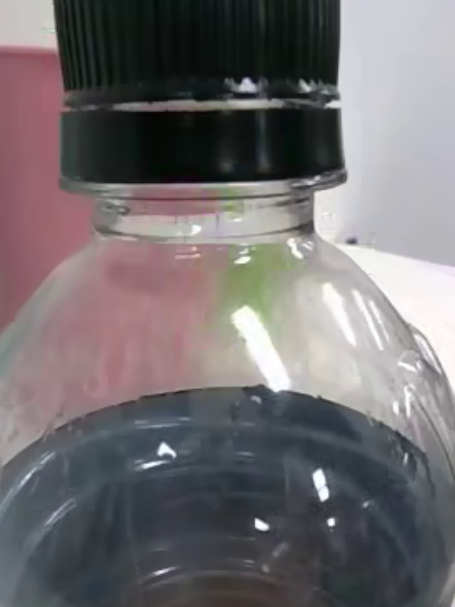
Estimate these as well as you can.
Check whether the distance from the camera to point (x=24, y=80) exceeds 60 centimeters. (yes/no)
no
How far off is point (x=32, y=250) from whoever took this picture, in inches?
The depth is 14.9 inches.
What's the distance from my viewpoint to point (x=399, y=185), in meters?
Somewhere near 1.101 meters.
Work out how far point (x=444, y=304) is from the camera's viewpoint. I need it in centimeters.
Depth: 73.5 centimeters.
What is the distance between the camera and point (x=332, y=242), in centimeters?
It's roughly 99.1 centimeters from the lens.
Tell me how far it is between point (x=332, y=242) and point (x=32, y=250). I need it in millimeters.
Best guess: 670 millimeters.
